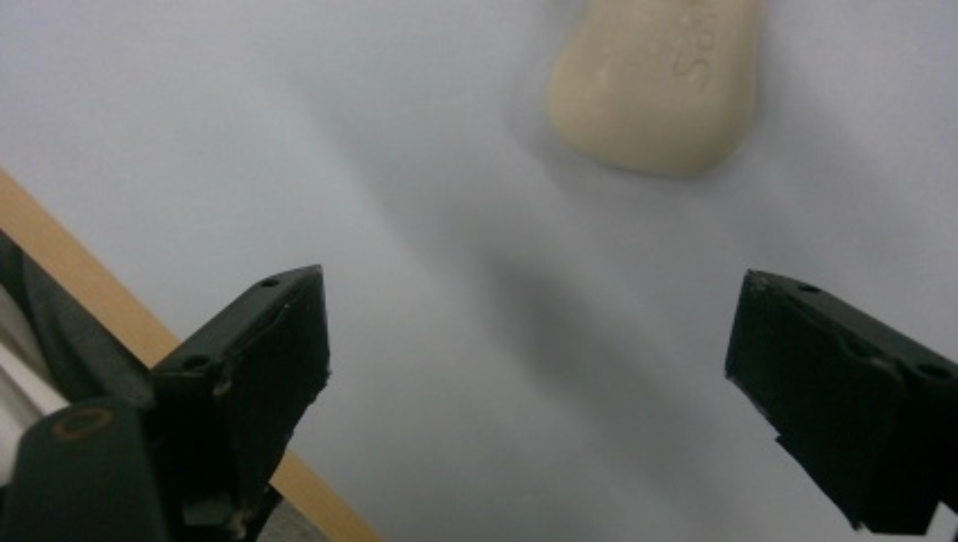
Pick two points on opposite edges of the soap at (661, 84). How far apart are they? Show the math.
Real size ≈ 4.9 cm
Edge pixels: (550, 77), (755, 91)
Size in the image = sqrt((755 - 550)^2 + (91 - 77)^2) = 205 px
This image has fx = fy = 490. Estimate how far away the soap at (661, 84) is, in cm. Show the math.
Distance from the camera = focal length * real size / size in the image = 490 * 4.9 / 205 = 11.7 cm
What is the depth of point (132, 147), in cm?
15.4
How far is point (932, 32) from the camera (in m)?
0.135
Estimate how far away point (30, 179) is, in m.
0.158
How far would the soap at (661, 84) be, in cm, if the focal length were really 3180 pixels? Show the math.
Distance from the camera = focal length * real size / size in the image = 3180 * 4.9 / 205 = 76.0 cm
